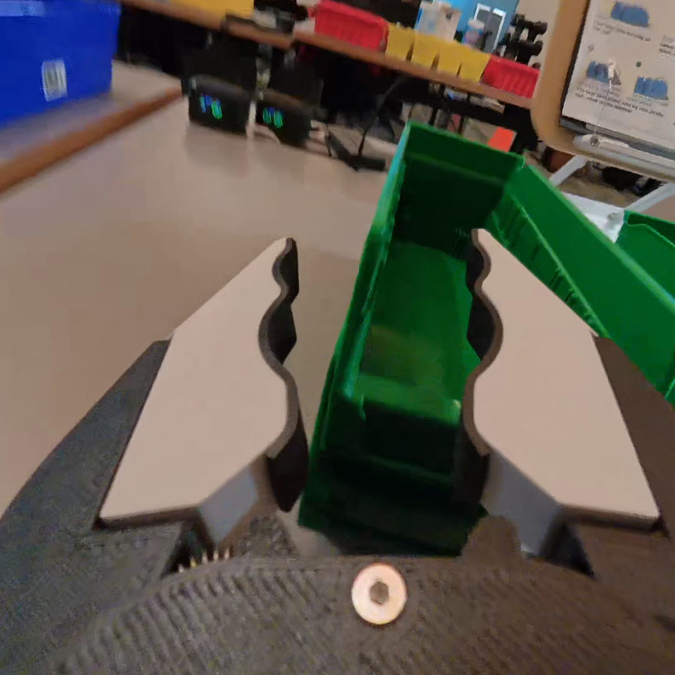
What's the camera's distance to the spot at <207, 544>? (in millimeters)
around 70 mm
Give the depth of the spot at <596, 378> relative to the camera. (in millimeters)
around 80 mm
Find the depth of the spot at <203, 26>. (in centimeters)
around 162.0 cm
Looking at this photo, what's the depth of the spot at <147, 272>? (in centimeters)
around 34.2 cm
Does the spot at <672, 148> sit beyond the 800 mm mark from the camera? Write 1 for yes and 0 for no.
0
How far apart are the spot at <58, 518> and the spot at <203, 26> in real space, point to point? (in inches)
around 79.2 in
